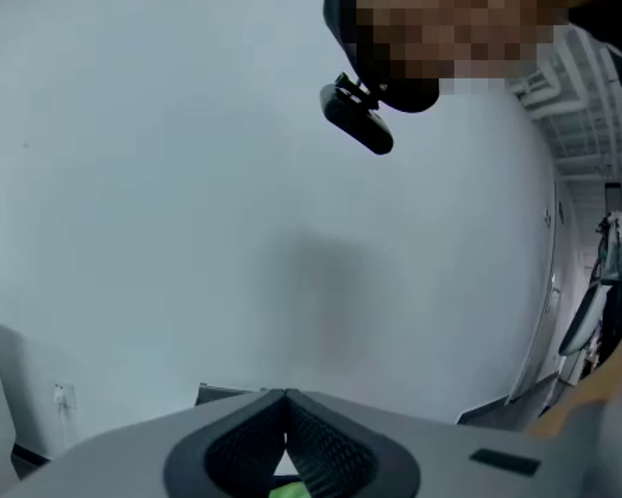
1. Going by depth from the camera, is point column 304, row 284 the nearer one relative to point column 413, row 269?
Yes
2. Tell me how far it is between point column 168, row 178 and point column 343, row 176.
~389 millimeters
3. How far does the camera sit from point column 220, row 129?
Approximately 411 millimeters.
